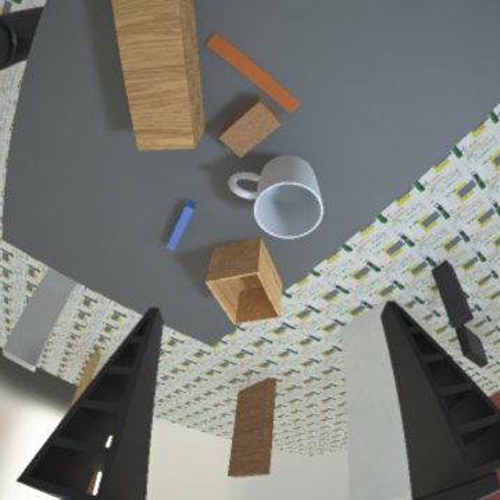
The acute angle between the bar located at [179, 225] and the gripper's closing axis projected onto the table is 62°.
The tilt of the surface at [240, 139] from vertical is 90°.
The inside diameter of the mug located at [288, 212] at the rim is 8cm.
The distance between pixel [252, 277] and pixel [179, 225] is 18cm.
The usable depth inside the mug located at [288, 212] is 8cm.
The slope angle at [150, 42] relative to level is 0°.
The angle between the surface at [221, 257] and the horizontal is 90°.
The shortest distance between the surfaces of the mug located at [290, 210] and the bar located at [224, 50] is 6cm.
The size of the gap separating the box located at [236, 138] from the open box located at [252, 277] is 16cm.
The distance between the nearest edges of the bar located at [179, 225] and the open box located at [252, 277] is 6cm.
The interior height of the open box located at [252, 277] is 8cm.
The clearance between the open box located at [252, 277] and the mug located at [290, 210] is 8cm.
